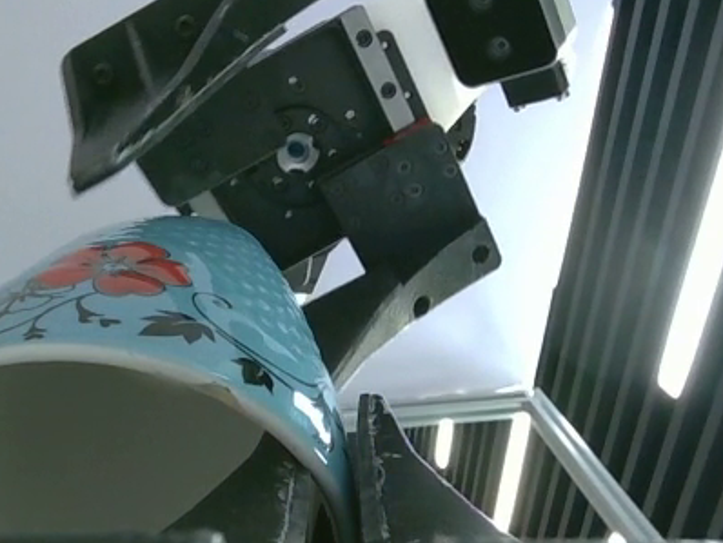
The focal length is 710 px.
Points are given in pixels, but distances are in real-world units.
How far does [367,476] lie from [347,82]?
0.19 meters

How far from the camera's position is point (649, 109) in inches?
102.05

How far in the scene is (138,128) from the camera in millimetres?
186

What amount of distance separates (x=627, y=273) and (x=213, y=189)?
107.40 inches

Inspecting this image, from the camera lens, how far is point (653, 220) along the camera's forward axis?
2.61m

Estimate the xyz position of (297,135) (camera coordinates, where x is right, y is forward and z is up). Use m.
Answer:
(-0.024, 0.263, 0.050)

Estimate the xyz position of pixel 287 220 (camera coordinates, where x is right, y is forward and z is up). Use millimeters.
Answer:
(-28, 270, 19)

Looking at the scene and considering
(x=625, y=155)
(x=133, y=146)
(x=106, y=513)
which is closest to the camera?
(x=106, y=513)

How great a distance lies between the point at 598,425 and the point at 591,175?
1.05 m

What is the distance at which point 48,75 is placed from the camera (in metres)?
0.75

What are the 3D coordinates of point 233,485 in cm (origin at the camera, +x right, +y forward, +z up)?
(-1.7, 9.1, -2.8)

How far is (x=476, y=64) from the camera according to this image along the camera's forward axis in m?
0.27

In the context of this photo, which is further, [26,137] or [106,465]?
[26,137]

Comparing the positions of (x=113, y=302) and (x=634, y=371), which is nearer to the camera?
(x=113, y=302)

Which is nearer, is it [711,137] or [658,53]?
[711,137]

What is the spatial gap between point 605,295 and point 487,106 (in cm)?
222.9

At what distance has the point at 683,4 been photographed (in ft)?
7.86

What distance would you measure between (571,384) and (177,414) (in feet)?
10.53

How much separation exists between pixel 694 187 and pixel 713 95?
0.992ft

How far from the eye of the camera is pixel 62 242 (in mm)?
823

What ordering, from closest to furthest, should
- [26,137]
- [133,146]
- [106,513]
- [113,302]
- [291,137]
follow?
[113,302] → [106,513] → [133,146] → [291,137] → [26,137]

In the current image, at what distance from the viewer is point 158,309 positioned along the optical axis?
110mm

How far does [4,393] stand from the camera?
0.14 metres
